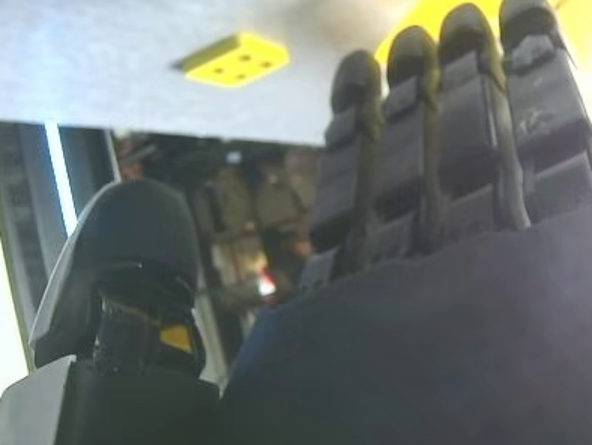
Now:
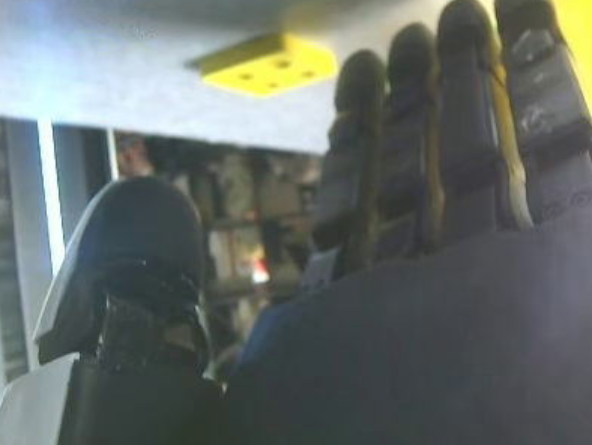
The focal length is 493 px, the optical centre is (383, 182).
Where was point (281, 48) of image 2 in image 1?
[241, 44]
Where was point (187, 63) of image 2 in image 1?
[172, 65]
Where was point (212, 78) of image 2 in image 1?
[192, 74]
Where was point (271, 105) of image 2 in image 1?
[243, 98]
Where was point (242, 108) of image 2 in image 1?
[220, 102]
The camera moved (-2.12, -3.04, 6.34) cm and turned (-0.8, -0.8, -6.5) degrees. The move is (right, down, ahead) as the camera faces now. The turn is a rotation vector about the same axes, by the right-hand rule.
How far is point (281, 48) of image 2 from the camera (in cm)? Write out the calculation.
Match in image 1: (241, 44)
Lens distortion: small
Corrected for the turn = (241, 44) rotated by (0.8, 0.8, 6.5) degrees = (265, 22)
Shift in y = 22 − 48 = -26 px
Pixels from centre = 22 − 182 = -160 px
Depth = (focal length × move down − pixels from centre × move ahead) / shift = (493 × (-3.04) − (-160) × 6.34) / (-26) = (-1498.72 − (-1014.4)) / (-26) = -484.32 / (-26) = 18.6 cm
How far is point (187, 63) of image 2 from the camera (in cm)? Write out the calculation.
Match in image 1: (172, 65)
Lens distortion: small
Corrected for the turn = (172, 65) rotated by (0.8, 0.8, 6.5) degrees = (194, 36)
Shift in y = 36 − 63 = -27 px
Pixels from centre = 36 − 182 = -146 px
Depth = (focal length × move down − pixels from centre × move ahead) / shift = (493 × (-3.04) − (-146) × 6.34) / (-27) = (-1498.72 − (-925.64)) / (-27) = -573.08 / (-27) = 21.2 cm
